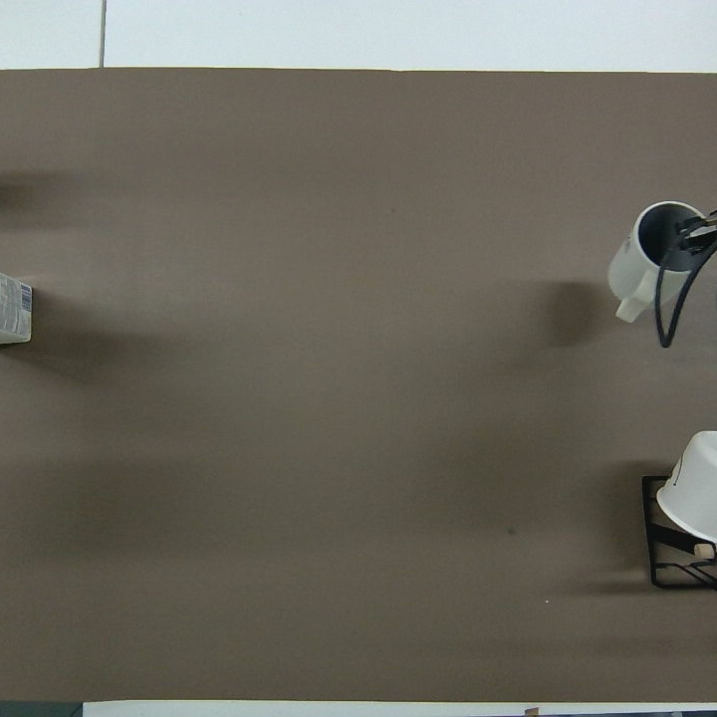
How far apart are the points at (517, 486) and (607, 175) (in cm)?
41.6
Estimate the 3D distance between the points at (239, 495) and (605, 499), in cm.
45.2
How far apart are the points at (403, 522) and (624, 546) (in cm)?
27.1
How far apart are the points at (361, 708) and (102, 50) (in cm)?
90.3
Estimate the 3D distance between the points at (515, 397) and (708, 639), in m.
0.367
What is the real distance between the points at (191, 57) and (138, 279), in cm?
30.3
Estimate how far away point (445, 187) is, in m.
0.880
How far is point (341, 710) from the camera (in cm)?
81.2
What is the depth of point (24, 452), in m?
0.842
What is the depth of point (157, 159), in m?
0.885
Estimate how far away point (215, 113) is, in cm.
88.9
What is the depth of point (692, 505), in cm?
71.1
